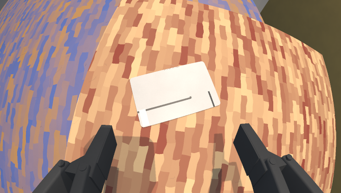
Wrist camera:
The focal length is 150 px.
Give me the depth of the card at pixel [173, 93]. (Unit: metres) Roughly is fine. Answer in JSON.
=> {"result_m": 0.16}
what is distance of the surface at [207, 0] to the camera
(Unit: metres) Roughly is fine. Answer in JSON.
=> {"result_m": 0.21}
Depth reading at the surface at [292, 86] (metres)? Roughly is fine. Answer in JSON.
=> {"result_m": 0.17}
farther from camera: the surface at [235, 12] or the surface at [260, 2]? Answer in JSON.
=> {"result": "surface at [260, 2]"}
